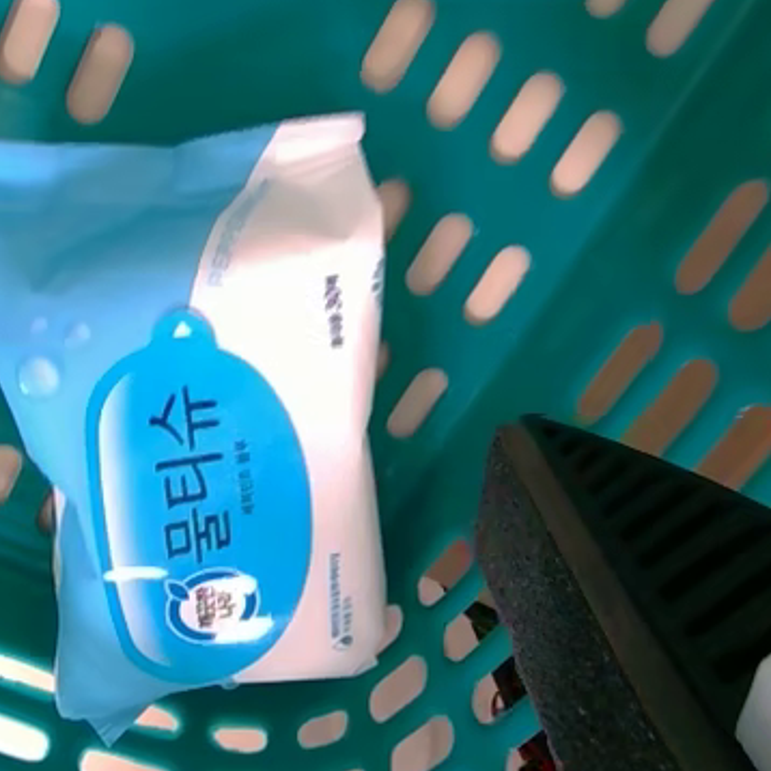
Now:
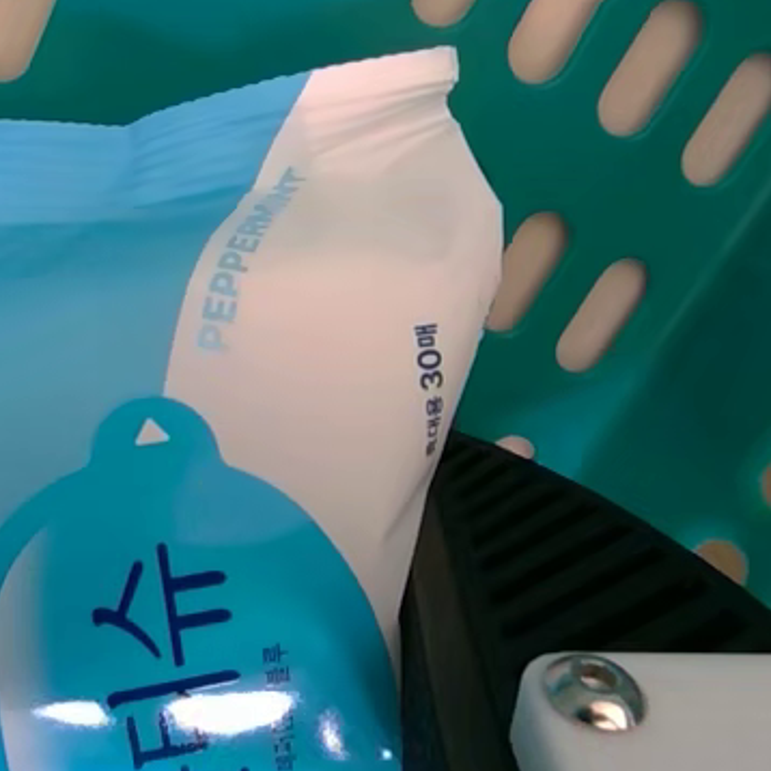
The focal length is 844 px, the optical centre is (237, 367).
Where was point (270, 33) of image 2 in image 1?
[266, 93]
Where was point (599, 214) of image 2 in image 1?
[492, 215]
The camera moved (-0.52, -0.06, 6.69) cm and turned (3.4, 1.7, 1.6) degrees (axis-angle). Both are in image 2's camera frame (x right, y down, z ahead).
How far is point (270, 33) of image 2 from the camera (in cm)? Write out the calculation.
In image 1: (266, 93)
Lens distortion: small
With the camera's turn undone = (266, 93) rotated by (-3.4, -1.7, -1.6) degrees = (234, 147)
Parallax in y = 147 - 33 = 114 px
Pixels from centre = 147 - 367 = -220 px
Depth = (focal length * move down - pixels from centre * move ahead) / parallax = (844 * (-0.06) - (-220) * 6.69) / 114 = (-50.64 - (-1471.8)) / 114 = 1421.16 / 114 = 12.5 cm
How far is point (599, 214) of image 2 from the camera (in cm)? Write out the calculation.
In image 1: (492, 215)
Lens distortion: small
With the camera's turn undone = (492, 215) rotated by (-3.4, -1.7, -1.6) degrees = (459, 261)
Parallax in x = 459 - 599 = -140 px
Pixels from centre = 459 - 237 = 222 px
Depth = (focal length * move right - pixels from centre * move ahead) / parallax = (844 * (-0.52) - 222 * 6.69) / (-140) = (-438.88 - 1485.18) / (-140) = -1924.06 / (-140) = 13.7 cm
